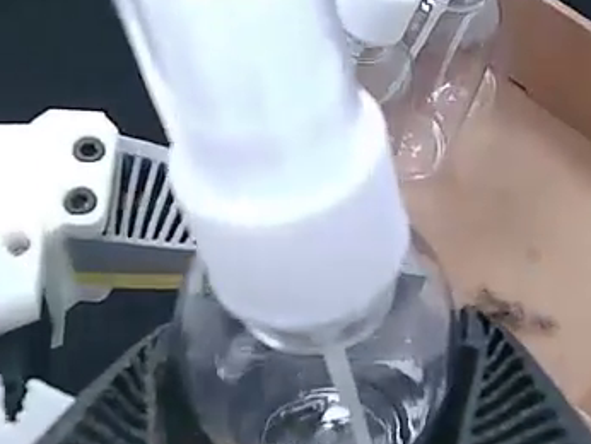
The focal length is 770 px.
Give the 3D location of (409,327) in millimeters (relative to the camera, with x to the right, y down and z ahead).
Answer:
(16, 14, 106)

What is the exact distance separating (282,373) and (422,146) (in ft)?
0.749

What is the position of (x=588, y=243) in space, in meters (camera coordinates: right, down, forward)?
(0.119, 0.009, 0.310)

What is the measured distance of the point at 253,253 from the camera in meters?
0.084

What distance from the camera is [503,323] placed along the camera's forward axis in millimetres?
293

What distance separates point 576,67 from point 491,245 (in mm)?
81

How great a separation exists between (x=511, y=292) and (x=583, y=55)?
0.328 feet

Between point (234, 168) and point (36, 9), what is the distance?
31.0 centimetres

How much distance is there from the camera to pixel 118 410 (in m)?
0.100

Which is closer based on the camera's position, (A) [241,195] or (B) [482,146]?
(A) [241,195]

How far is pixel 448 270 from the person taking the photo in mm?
302

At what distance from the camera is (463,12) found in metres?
0.273

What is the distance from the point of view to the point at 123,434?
0.316 feet

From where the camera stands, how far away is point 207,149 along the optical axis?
0.251 ft

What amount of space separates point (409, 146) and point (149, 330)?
12.7 centimetres

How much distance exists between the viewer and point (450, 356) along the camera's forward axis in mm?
111

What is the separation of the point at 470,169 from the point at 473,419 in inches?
9.17

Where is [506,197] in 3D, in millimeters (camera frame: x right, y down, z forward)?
(88, -10, 318)

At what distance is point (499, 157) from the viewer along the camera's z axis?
32.6cm
